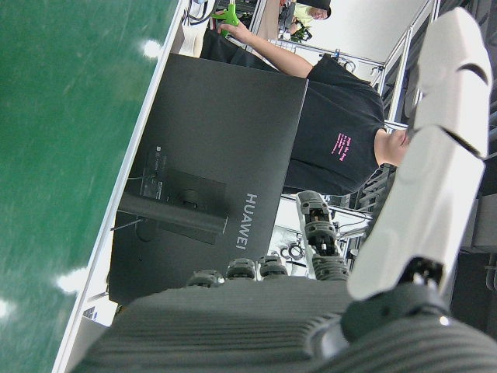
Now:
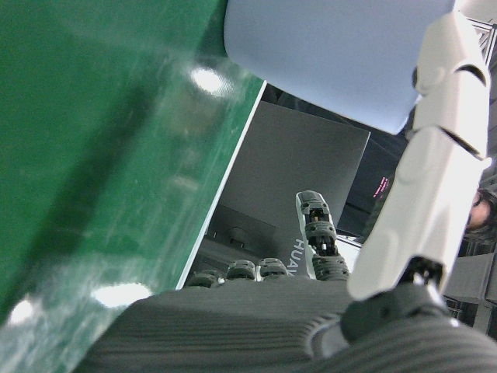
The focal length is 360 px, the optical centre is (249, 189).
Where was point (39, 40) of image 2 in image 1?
out of view
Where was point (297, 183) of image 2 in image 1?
[243, 139]
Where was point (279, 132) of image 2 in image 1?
[219, 89]
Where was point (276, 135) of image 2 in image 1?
[217, 92]
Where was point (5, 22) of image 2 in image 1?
out of view
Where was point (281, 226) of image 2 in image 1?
[231, 183]
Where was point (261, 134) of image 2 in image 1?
[202, 93]
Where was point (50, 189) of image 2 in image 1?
out of view
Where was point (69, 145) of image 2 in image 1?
out of view
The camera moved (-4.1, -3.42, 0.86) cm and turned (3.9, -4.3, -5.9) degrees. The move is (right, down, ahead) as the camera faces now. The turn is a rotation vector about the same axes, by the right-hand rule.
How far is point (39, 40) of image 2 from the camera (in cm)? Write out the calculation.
Same point in image 1: out of view, so can't triangulate
Depth ≈ 8.5 cm
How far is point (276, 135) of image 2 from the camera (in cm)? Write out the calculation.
Same point in image 1: (217, 92)
Lens distortion: small
Corrected for the turn = (217, 92) rotated by (-3.9, 4.3, 5.9) degrees = (253, 117)
Shift in x = 253 − 276 = -23 px
Pixels from centre = 253 − 249 = 4 px
Depth = (focal length × move right − pixels from centre × move ahead) / shift = (360 × (-4.1) − 4 × 0.86) / (-23) = (-1476 − 3.44) / (-23) = -1479.44 / (-23) = 64.3 cm
